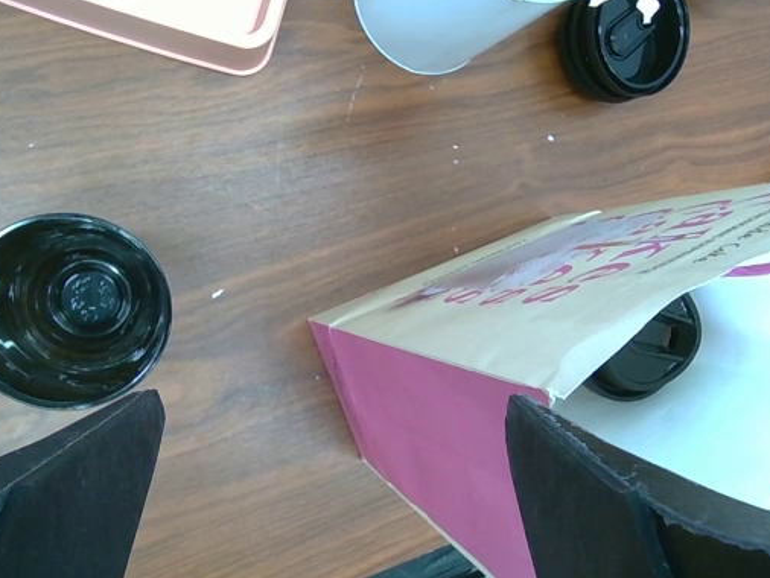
left or right the black cup at column 61, row 298 - Left
the paper bag at column 525, row 314 lateral displacement - Right by 68 millimetres
